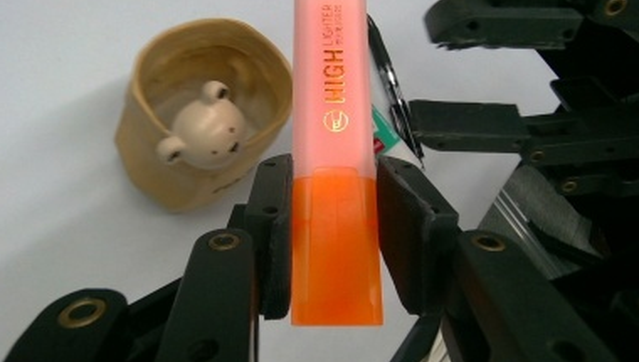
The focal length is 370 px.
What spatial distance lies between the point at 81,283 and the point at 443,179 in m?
0.267

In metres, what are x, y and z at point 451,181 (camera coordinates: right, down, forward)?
(0.113, 0.000, 0.317)

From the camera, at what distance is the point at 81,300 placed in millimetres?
59

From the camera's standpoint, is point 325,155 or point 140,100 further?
point 140,100

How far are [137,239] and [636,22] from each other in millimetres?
229

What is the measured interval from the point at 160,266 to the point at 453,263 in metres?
0.174

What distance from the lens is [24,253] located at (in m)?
0.176

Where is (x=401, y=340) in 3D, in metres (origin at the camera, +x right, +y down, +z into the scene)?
(0.055, 0.109, 0.249)

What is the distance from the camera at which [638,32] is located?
11.2 cm

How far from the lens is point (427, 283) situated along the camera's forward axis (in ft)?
0.261

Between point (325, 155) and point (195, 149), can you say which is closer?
point (325, 155)

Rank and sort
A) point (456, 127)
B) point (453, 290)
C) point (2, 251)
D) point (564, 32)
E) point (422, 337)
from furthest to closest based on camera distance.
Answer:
point (422, 337)
point (2, 251)
point (456, 127)
point (564, 32)
point (453, 290)

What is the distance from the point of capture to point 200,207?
0.221m

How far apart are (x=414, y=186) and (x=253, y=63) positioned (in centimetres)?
13.9

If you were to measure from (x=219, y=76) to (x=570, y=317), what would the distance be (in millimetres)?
199

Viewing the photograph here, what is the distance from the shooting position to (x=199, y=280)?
61 mm

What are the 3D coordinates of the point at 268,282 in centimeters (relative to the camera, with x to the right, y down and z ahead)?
(-1.1, 2.1, 7.6)

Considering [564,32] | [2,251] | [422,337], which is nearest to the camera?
[564,32]

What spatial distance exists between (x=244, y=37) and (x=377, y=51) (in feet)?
0.543

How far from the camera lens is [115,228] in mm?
197

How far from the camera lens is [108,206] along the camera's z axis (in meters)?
0.199

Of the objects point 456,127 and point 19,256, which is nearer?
point 456,127

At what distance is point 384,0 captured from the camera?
0.358 metres
